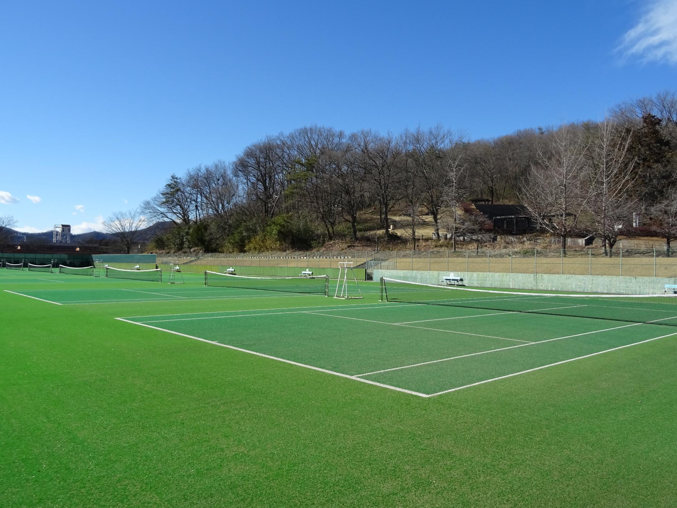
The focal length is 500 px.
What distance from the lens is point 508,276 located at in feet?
132

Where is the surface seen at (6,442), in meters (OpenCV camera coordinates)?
(-3.38, 1.92, 5.14)

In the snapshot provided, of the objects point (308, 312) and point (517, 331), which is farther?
point (308, 312)

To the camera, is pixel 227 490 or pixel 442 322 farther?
pixel 442 322

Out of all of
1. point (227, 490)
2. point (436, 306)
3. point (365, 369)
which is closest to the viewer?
point (227, 490)

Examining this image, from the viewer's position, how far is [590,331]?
1436 centimetres

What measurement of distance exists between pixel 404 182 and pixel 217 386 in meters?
72.6

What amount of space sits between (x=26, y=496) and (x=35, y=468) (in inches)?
23.1

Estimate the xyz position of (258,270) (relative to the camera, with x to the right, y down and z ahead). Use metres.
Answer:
(-9.55, 1.93, 60.10)

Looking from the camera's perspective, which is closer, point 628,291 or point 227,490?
point 227,490

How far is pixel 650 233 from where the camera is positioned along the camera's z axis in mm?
59400

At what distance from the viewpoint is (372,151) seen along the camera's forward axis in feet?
262

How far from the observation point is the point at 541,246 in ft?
189

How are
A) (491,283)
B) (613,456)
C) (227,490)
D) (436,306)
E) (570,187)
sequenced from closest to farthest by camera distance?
(227,490), (613,456), (436,306), (491,283), (570,187)

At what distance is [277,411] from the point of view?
6365mm

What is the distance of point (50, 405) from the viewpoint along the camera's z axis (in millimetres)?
6479

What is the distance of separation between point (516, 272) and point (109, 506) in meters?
40.6

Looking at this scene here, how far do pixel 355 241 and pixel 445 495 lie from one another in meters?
74.4

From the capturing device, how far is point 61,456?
481 cm

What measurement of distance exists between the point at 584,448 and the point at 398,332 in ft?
27.4

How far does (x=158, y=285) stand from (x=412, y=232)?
42571mm

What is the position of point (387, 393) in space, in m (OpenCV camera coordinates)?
(0.71, 2.02, 7.32)

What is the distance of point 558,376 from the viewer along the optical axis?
8585 millimetres
